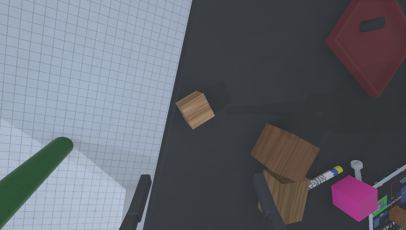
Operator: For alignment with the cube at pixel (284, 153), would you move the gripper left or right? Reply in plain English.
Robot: From what I can see, right.
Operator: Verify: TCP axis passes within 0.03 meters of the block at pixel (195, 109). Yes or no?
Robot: yes
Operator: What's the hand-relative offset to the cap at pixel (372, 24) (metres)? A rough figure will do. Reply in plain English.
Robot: The cap at pixel (372, 24) is 0.21 meters to the right, 0.08 meters up and 0.17 meters forward.
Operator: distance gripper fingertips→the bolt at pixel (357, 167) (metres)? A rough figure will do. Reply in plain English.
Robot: Looks like 0.31 meters.
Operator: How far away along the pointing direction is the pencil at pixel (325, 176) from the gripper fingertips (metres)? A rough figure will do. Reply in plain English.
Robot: 0.11 meters along the approach axis.
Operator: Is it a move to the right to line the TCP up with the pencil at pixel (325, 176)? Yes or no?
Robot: yes
